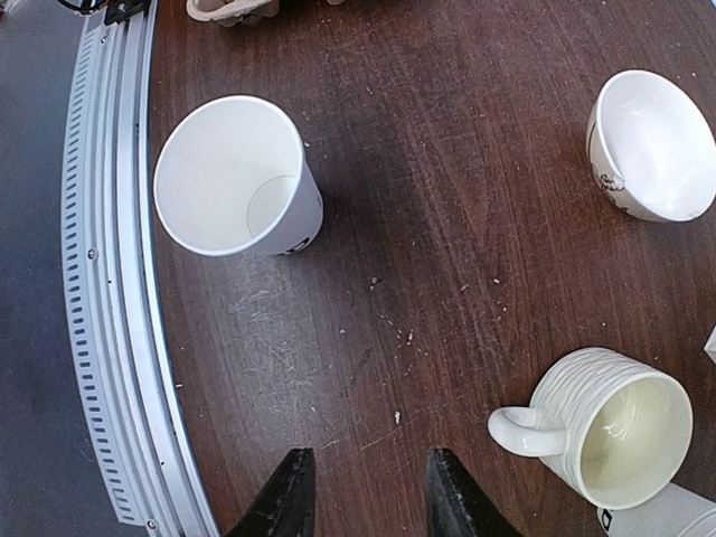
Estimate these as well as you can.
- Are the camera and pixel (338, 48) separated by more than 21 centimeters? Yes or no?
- Yes
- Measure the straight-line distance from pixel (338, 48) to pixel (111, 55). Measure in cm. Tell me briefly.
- Straight line: 28.5 centimeters.
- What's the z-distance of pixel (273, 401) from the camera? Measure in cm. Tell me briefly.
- Roughly 27.8 centimeters.
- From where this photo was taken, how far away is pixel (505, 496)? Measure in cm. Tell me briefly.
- About 25.1 centimeters from the camera.
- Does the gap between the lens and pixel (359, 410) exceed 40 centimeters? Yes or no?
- No
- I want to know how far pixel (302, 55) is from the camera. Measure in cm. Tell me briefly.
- Roughly 30.3 centimeters.
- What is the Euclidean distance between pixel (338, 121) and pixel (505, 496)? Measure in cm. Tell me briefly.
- Somewhere around 33.2 centimeters.
